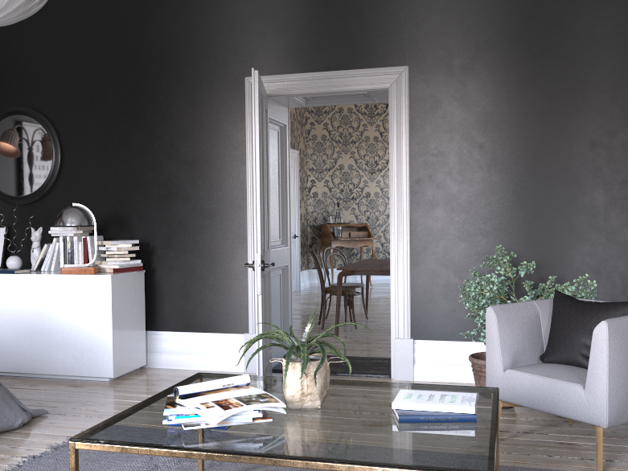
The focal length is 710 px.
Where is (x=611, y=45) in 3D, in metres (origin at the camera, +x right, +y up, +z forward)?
(2.21, 1.41, 5.34)

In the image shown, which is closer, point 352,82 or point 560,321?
point 560,321

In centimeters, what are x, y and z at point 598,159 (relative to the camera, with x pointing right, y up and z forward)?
(214, 57, 538)

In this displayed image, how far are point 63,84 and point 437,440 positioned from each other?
5383 millimetres

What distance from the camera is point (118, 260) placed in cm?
606

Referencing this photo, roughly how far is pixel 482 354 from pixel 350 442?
2.93 meters

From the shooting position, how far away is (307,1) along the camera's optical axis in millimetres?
5935

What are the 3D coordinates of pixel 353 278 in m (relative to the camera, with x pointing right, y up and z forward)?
(0.77, -0.84, 13.98)

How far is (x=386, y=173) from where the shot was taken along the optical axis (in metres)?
14.2

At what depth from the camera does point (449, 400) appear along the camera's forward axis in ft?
8.99

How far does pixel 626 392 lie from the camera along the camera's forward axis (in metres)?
3.62

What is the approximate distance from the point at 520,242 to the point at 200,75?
3036 mm

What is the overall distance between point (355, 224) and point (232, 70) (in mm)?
7596

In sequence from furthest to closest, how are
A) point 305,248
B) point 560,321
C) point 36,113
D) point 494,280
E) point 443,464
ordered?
point 305,248 > point 36,113 > point 494,280 > point 560,321 > point 443,464

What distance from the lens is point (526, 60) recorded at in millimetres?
5500

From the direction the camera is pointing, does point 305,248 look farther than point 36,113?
Yes

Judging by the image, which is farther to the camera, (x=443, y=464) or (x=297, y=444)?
(x=297, y=444)

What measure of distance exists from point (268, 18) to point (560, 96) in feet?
8.06

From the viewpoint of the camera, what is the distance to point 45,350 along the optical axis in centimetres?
593

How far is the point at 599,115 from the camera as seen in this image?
5.37 metres

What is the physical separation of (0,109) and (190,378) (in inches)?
177

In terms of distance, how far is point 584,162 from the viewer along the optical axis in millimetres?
5409

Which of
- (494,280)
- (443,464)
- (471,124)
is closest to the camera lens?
(443,464)
